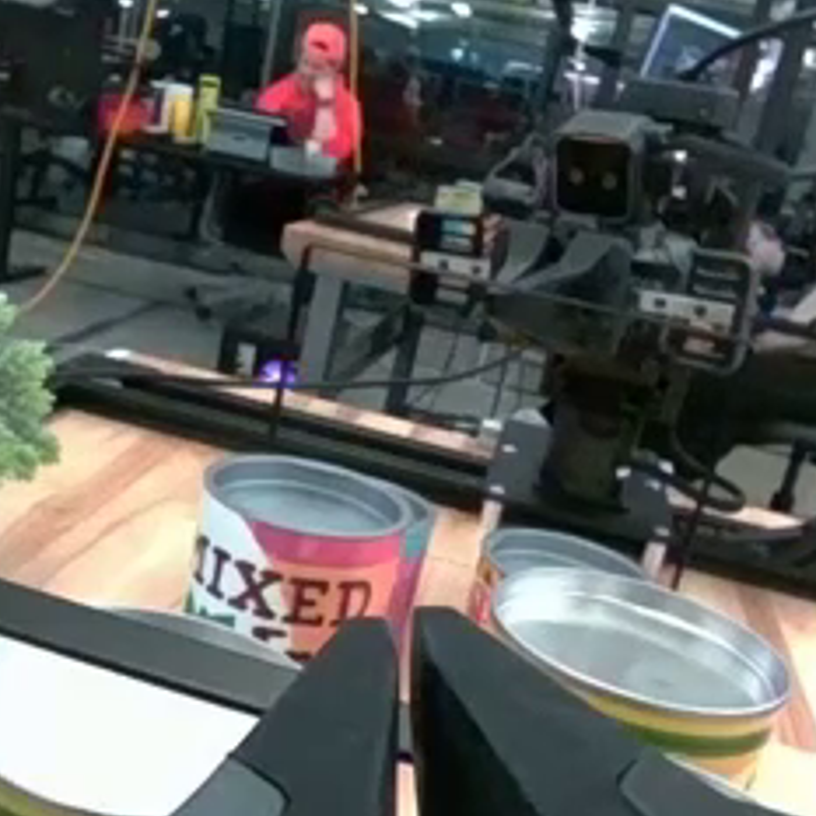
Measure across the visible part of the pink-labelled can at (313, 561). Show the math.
True span ≈ 4.9 cm
Endpoints: (198, 544), (402, 575)
Span in pixels = √((402 - 198)² + (575 - 544)²) = 206 px
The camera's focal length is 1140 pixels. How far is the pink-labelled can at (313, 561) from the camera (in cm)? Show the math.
Distance = focal length · true span / span in pixels = 1140 · 4.9 / 206 = 27.1 cm
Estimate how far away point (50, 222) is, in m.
4.64
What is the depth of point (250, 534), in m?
0.26
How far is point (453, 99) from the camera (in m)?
4.23
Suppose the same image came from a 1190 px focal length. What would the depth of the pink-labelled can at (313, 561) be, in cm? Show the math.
Distance = focal length · true span / span in pixels = 1190 · 4.9 / 206 = 28.3 cm
